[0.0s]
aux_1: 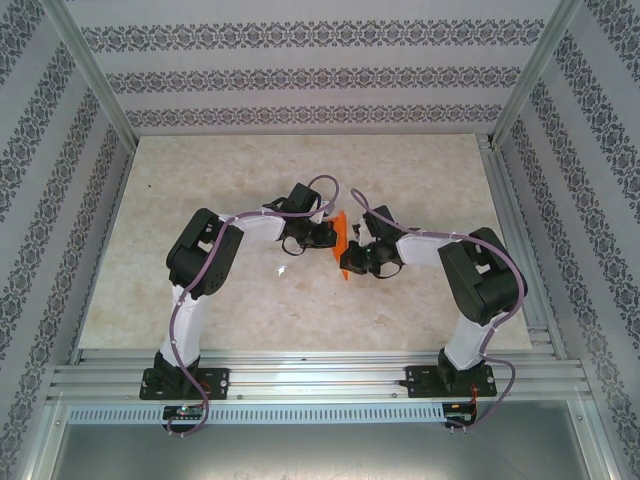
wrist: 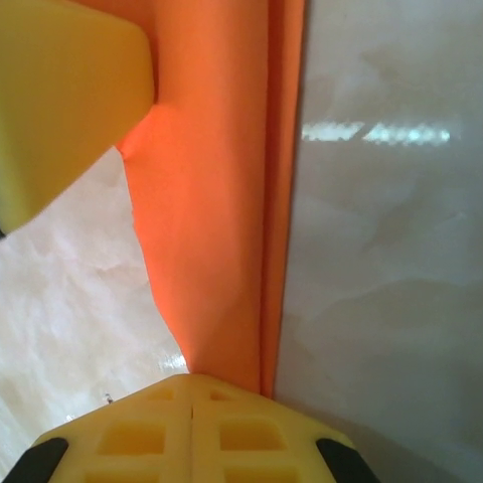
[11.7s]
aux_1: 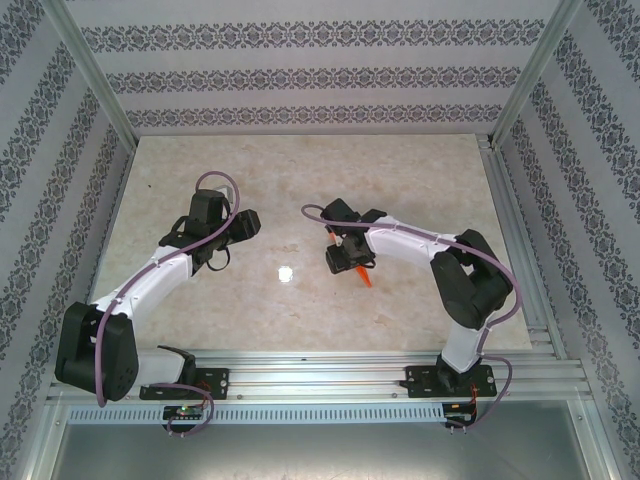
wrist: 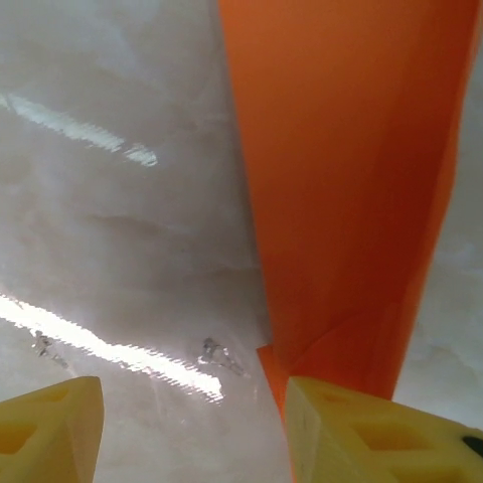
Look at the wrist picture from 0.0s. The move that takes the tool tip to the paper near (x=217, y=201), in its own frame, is 0.4 cm right, 4.8 cm up and 0.1 cm forward.
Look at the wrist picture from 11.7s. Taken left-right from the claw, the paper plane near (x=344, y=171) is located 4.1 cm right.
